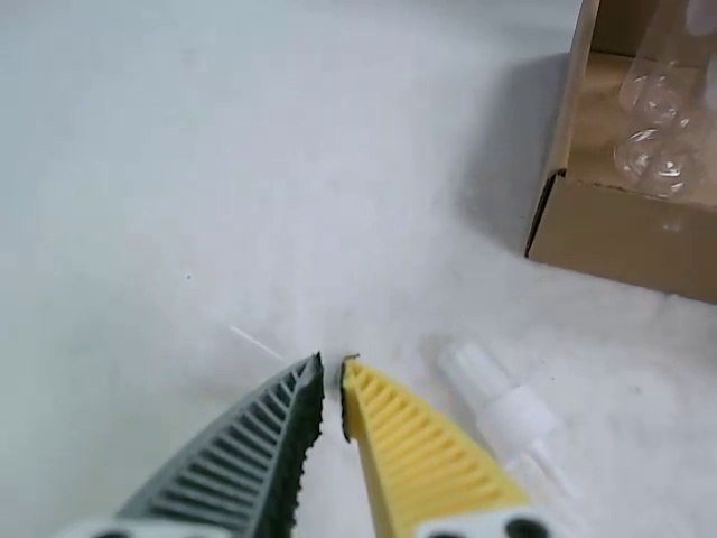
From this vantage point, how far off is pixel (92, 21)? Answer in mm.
342 millimeters.
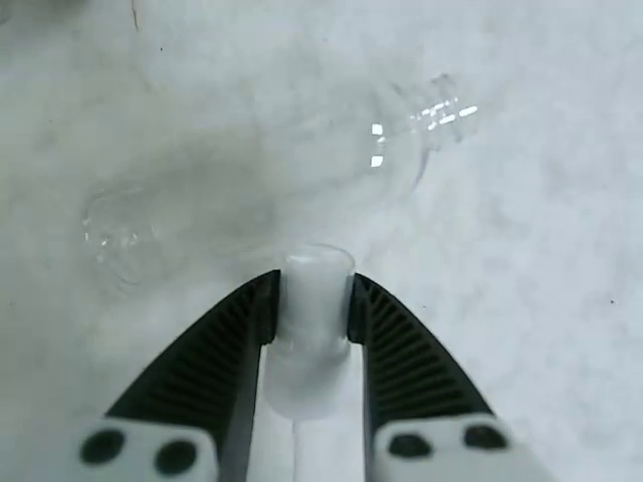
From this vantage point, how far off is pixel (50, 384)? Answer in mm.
174 millimeters.
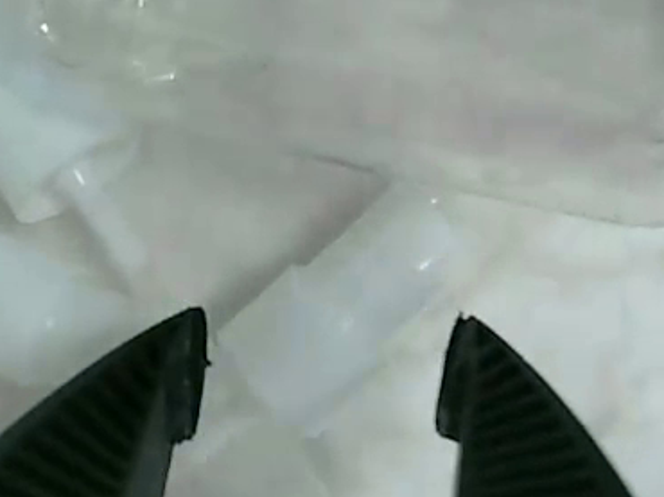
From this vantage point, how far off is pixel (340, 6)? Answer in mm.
134 millimeters.
